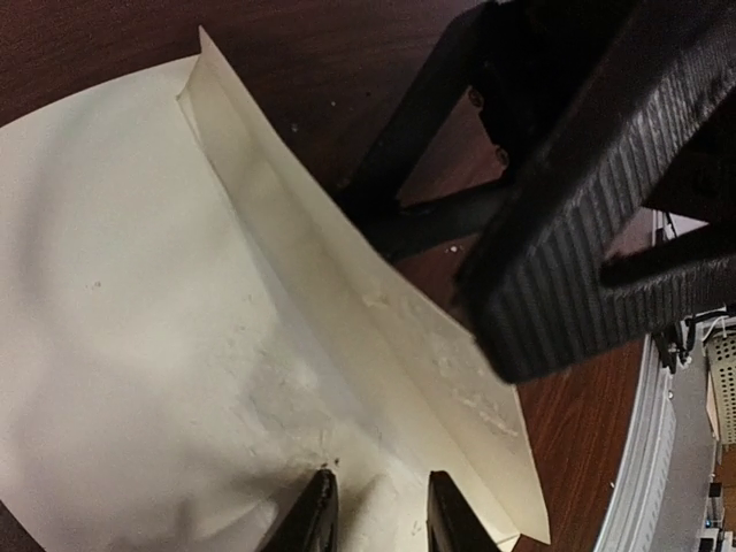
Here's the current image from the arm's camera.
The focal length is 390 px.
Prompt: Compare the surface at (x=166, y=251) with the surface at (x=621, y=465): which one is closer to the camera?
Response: surface at (x=166, y=251)

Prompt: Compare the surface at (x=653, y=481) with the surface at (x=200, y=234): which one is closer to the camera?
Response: surface at (x=200, y=234)

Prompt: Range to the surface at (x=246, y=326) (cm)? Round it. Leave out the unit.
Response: 9

